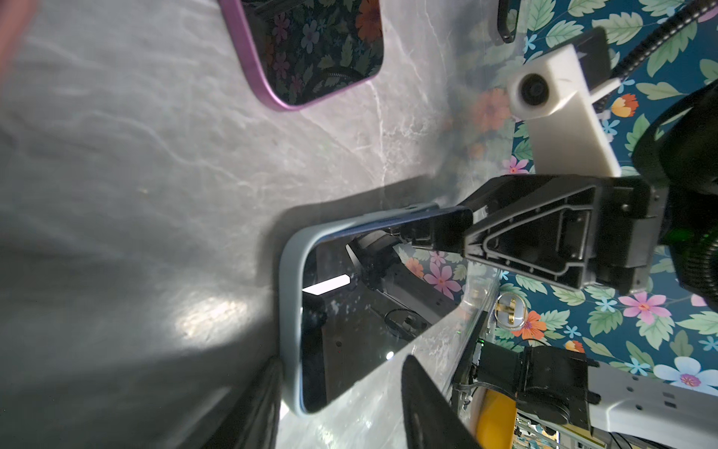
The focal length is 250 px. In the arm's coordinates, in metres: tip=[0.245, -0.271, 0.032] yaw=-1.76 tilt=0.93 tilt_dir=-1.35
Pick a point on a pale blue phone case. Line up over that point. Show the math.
Pale blue phone case: pixel (289, 311)
Spot straight below the gripper: (323, 360)
Offset right in the image ≈ -0.013 m
Offset up in the image ≈ 0.023 m
Image right, in the arm's axes = (cos(yaw), sin(yaw)) = (cos(-1.76), sin(-1.76)) = (-0.188, -0.982)
Image up, in the arm's axes = (-sin(yaw), cos(yaw)) = (0.982, -0.188)
Move = offset right * image right + offset up * image up = -0.013 * (-0.188, -0.982) + 0.023 * (0.982, -0.188) = (0.025, 0.008) m
Goal = tip + move = (0.245, -0.271) + (0.025, 0.008) = (0.270, -0.263) m
Distance to move = sqrt(0.025^2 + 0.008^2) = 0.026 m
Lined up before moving (within 0.02 m)? 0.026 >= 0.02, so no
